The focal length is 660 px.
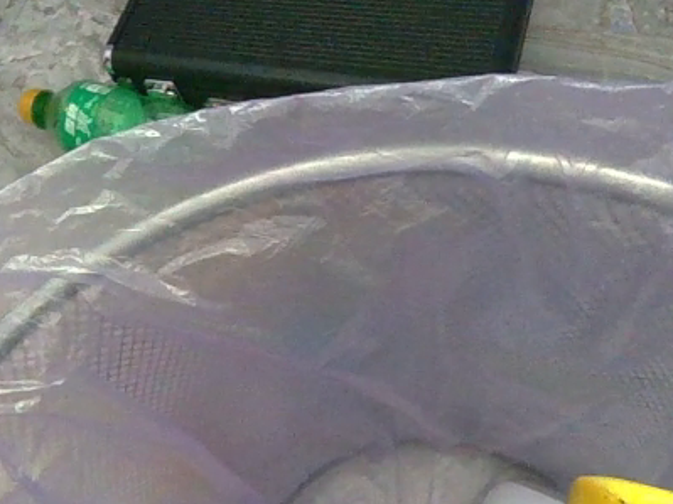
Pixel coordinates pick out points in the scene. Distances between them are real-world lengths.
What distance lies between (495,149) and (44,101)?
45.7 centimetres

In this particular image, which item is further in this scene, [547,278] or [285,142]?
[547,278]

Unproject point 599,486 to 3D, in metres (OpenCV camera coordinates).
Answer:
(0.034, 0.031, 0.089)

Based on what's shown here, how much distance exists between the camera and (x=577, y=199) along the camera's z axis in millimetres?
146

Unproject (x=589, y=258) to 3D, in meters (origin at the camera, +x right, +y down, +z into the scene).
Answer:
(0.059, 0.002, 0.161)

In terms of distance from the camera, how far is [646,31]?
498 mm

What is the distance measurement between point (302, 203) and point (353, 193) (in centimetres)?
1.2

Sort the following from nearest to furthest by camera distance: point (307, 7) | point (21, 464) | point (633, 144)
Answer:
1. point (633, 144)
2. point (21, 464)
3. point (307, 7)

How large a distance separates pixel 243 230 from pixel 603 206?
0.261ft

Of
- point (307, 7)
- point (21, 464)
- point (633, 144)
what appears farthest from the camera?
point (307, 7)

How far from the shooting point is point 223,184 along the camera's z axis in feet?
0.500

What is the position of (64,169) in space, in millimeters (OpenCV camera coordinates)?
(-66, -20, 153)

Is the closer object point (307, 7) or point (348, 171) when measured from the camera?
point (348, 171)

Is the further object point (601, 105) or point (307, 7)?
point (307, 7)

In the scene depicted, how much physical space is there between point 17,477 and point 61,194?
0.245 ft

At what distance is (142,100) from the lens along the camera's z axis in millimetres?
481

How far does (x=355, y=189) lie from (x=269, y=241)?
0.026 meters

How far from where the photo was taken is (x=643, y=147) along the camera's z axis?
14.0cm

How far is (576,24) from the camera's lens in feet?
1.672

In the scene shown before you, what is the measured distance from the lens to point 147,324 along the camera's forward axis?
16.9 cm

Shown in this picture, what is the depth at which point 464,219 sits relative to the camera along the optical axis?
0.525 feet

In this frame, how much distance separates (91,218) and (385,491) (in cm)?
28.8

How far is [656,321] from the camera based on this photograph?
173mm
